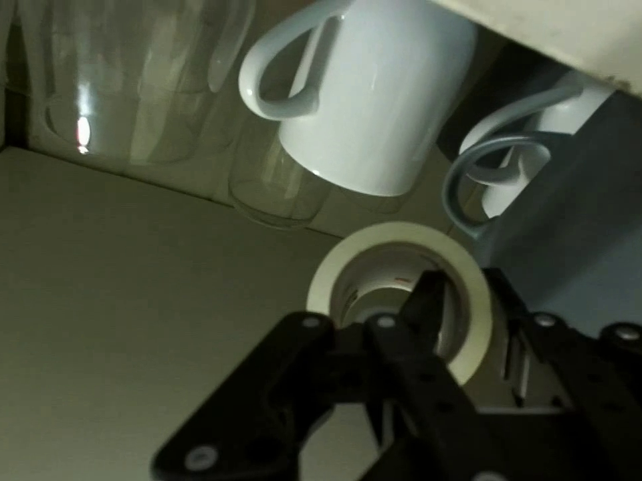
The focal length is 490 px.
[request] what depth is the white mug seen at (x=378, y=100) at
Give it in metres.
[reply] Approximately 0.229m.
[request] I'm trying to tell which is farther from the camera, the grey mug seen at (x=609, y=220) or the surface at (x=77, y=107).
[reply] I think the surface at (x=77, y=107).
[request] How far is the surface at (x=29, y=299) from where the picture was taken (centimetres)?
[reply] I'd say 33.4cm.
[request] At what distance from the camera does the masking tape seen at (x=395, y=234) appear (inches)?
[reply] Estimated at 6.5in.
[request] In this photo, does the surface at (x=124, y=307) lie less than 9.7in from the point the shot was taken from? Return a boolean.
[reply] False
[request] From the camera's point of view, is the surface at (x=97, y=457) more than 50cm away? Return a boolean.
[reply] False
